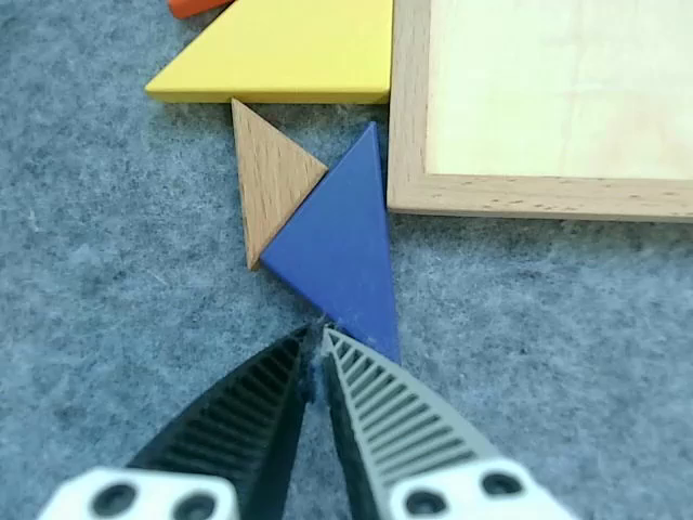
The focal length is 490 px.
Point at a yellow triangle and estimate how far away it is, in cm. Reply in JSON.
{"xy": [267, 51], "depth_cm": 13.3}
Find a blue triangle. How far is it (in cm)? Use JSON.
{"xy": [330, 251], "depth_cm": 12.7}
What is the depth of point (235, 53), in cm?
13.4
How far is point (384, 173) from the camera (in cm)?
13.6
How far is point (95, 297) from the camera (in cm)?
14.1
